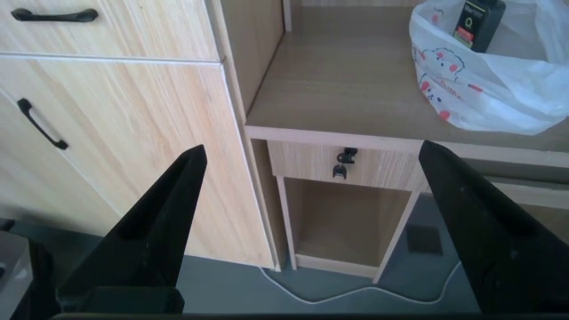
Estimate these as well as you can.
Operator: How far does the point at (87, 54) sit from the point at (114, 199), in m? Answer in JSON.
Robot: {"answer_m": 0.448}
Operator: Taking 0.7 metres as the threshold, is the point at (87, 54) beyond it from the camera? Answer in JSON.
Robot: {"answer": false}
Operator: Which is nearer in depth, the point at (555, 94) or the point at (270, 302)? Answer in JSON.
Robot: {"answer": "point at (555, 94)"}
